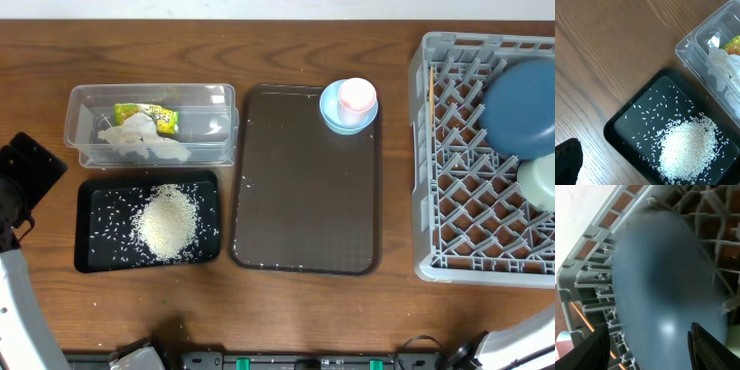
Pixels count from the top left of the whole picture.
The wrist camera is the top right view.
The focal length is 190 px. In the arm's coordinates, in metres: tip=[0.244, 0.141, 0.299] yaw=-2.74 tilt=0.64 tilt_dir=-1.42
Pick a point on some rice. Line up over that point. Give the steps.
Rice: at (687, 146)
Where the gripper would land: (636, 120)
Offset right in the image ≈ 0.108 m
Offset up in the image ≈ -0.055 m
Image right, in the arm's axes = (cos(yaw), sin(yaw)) = (cos(-2.74), sin(-2.74)) = (-0.920, -0.391)
Image up, in the arm's axes = (-sin(yaw), cos(yaw)) = (0.391, -0.920)
Move = offset right × image right + offset up × image up = 0.108 × (-0.920, -0.391) + (-0.055) × (0.391, -0.920) = (-0.121, 0.008) m
Target = tip + move = (0.244, 0.141) + (-0.121, 0.008) = (0.123, 0.149) m
Length of the move = √((-0.121)² + 0.008²) = 0.121 m
Already lined up (within 0.02 m)? 0.121 ≥ 0.02, so no
